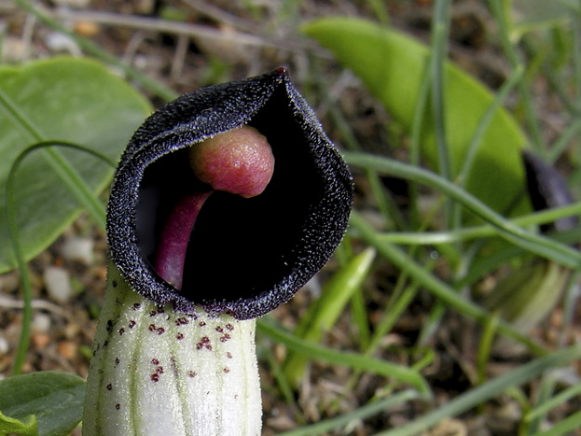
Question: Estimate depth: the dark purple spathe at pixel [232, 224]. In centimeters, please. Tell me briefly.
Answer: I'd estimate 14.9 centimeters.

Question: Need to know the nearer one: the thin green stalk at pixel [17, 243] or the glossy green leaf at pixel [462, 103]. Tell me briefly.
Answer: The thin green stalk is the nearer one.

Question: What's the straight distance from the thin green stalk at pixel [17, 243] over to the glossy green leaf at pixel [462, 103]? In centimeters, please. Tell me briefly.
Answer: Roughly 9.7 centimeters in a straight line.

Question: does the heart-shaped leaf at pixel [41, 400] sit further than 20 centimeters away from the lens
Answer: No

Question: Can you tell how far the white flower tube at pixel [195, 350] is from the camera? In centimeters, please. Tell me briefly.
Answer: Close to 14.1 centimeters.

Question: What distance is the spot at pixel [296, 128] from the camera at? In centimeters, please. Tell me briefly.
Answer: Its depth is about 13.7 centimeters.

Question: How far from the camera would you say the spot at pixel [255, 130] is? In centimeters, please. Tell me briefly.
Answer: 13.8 centimeters or so.

